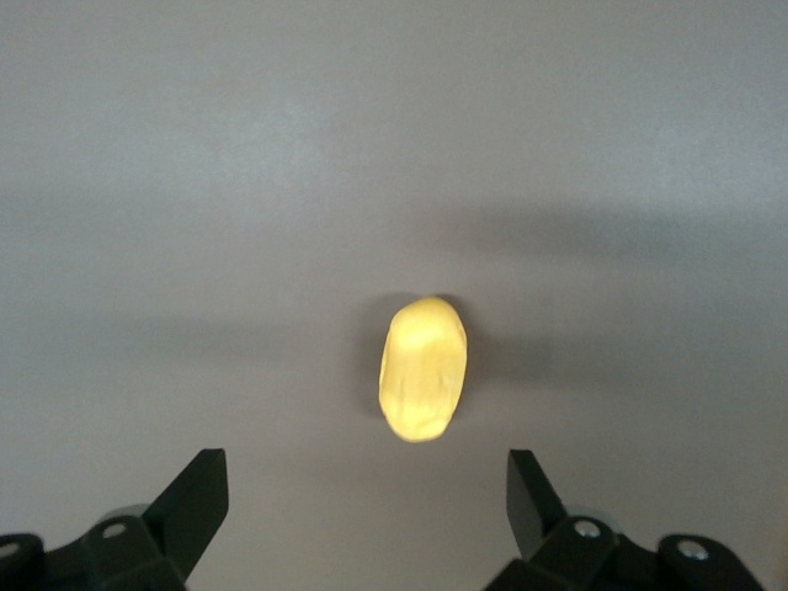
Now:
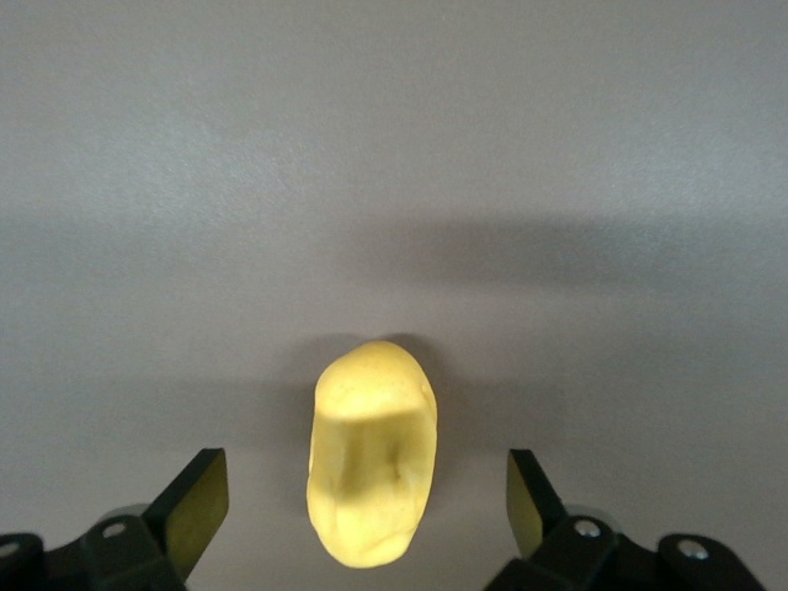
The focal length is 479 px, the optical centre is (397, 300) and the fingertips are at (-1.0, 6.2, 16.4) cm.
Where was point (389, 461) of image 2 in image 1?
[439, 373]
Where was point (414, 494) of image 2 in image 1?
[450, 394]
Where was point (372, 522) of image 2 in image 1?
[424, 409]
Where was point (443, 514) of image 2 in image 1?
[467, 421]
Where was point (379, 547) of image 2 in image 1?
[427, 425]
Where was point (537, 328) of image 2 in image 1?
[546, 293]
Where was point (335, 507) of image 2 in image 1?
[399, 399]
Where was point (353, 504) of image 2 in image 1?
[412, 397]
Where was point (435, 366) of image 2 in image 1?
[469, 316]
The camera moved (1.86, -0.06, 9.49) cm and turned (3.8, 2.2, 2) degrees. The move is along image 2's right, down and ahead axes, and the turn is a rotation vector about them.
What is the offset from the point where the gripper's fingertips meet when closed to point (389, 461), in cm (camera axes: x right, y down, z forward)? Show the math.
In image 1: (439, 373)
Lens distortion: small
Without the rotation = (439, 373) rotated by (-3.8, -2.2, -2) degrees = (424, 404)
Parallax in y = 404 - 461 = -57 px
Pixels from centre = 404 - 300 = 104 px
Depth = (focal length · move down - pixels from centre · move ahead) / parallax = (479 · (-0.06) - 104 · 9.49) / (-57) = (-28.74 - 986.96) / (-57) = -1015.7 / (-57) = 17.8 cm
Right of the camera = (x - centre x) · depth / focal length = (389 - 397) · 17.8 / 479 = -0.3 cm
Down from the camera = (y - centre y) · depth / focal length = (461 - 300) · 17.8 / 479 = 6.0 cm
Offset = (right, down, depth) - fingertips = (-0.3, 6.0, 17.8) - (-1.0, 6.2, 16.4) = (0.7, -0.2, 1.4) cm
Would the fingertips close on that exact spot? maybe
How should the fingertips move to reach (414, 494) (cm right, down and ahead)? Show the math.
In image 1: (450, 394)
Lens distortion: small
Without the rotation = (450, 394) rotated by (-3.8, -2.2, -2) degrees = (436, 425)
Parallax in y = 425 - 494 = -69 px
Pixels from centre = 425 - 300 = 125 px
Depth = (focal length · move down - pixels from centre · move ahead) / parallax = (479 · (-0.06) - 125 · 9.49) / (-69) = (-28.74 - 1186.25) / (-69) = -1214.99 / (-69) = 17.6 cm
Right of the camera = (x - centre x) · depth / focal length = (414 - 397) · 17.6 / 479 = 0.6 cm
Down from the camera = (y - centre y) · depth / focal length = (494 - 300) · 17.6 / 479 = 7.1 cm
Offset = (right, down, depth) - fingertips = (0.6, 7.1, 17.6) - (-1.0, 6.2, 16.4) = (1.6, 0.9, 1.2) cm
Would the fingertips close on that exact spot? maybe
